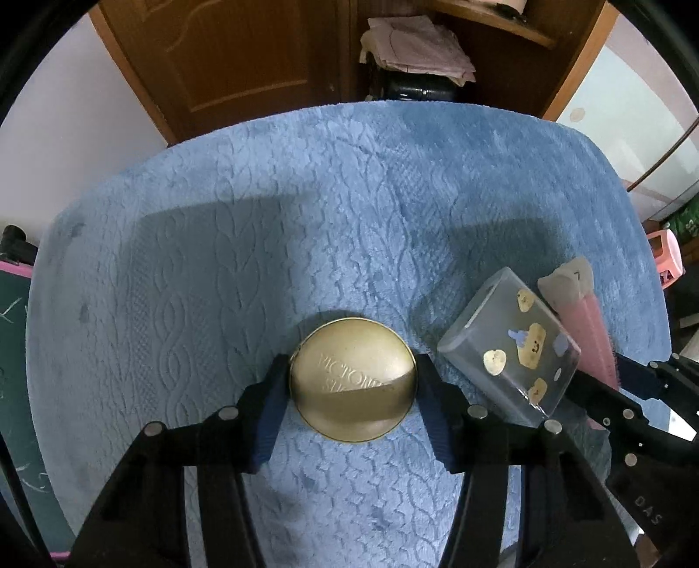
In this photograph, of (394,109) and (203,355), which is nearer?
(203,355)

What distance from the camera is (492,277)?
119 mm

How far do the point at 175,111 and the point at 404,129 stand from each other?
122.8 cm

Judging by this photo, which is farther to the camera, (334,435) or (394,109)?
(394,109)

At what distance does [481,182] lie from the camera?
0.473ft

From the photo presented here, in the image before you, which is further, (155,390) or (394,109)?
(394,109)

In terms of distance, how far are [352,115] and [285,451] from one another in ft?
0.68

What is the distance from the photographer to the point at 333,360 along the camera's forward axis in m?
0.11

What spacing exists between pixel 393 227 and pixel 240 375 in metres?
0.11

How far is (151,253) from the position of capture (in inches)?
5.34

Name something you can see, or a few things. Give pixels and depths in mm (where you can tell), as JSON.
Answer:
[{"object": "round gold tin", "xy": [353, 385], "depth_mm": 105}, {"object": "green chalkboard", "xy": [13, 350]}, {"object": "pink stool", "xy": [666, 258]}, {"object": "blue plush mat", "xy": [306, 210], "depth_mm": 140}, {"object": "wooden door", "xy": [245, 57]}]

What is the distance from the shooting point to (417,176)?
145 millimetres

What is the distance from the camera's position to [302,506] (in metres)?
0.10

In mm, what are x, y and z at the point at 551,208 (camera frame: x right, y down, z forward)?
(139, -58, 141)

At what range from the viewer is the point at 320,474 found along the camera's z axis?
0.11 m

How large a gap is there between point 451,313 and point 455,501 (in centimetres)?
10.1

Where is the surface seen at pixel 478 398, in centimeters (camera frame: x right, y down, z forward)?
(6.3, 5.2, 11.4)

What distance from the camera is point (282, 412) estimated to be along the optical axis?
0.337ft
